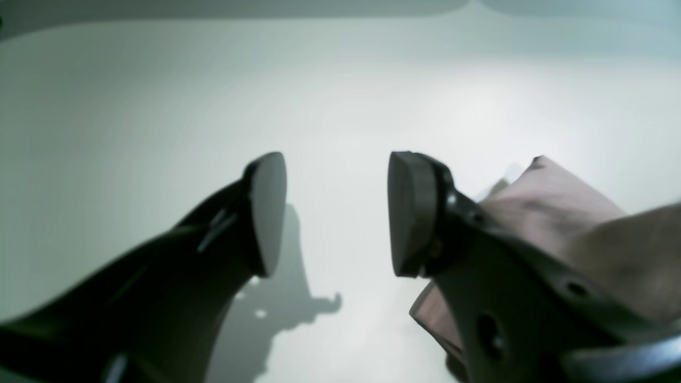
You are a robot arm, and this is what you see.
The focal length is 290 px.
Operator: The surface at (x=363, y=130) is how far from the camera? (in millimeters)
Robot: 308 mm
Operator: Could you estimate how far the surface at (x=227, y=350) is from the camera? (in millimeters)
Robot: 229 mm
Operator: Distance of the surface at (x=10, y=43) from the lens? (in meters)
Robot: 0.294 m
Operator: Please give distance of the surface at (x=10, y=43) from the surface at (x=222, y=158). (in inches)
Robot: 10.0 in
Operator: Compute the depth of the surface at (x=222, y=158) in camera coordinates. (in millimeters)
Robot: 278 mm
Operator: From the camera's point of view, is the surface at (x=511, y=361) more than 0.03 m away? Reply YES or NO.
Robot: YES
